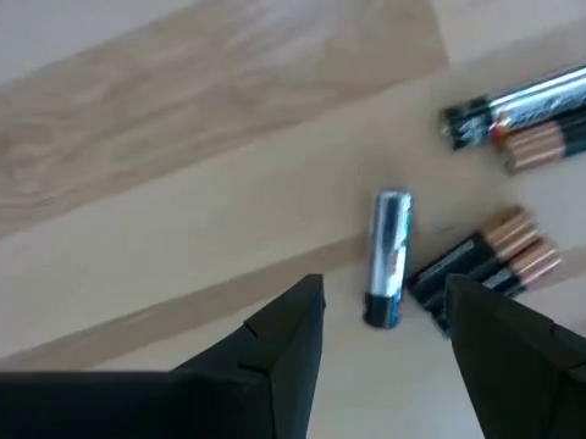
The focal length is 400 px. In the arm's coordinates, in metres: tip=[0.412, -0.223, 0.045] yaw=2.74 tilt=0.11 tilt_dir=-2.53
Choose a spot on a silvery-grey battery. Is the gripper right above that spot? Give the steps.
Silvery-grey battery: pixel (391, 223)
Where the gripper would land: (370, 253)
Error right in the image ~ 0.006 m
Error up in the image ~ 0.011 m
Image right, in the arm's axes = (cos(yaw), sin(yaw)) = (cos(2.74), sin(2.74)) = (-0.920, 0.391)
Image up, in the arm's axes = (-sin(yaw), cos(yaw)) = (-0.391, -0.920)
Move = error right * image right + error up * image up = 0.006 * (-0.920, 0.391) + 0.011 * (-0.391, -0.920) = (-0.010, -0.008) m
New position = tip + move = (0.412, -0.223) + (-0.010, -0.008) = (0.402, -0.231) m
Length of the move = sqrt((-0.010)**2 + (-0.008)**2) = 0.013 m
Lined up (within 0.02 m)? 0.013 < 0.02, so yes
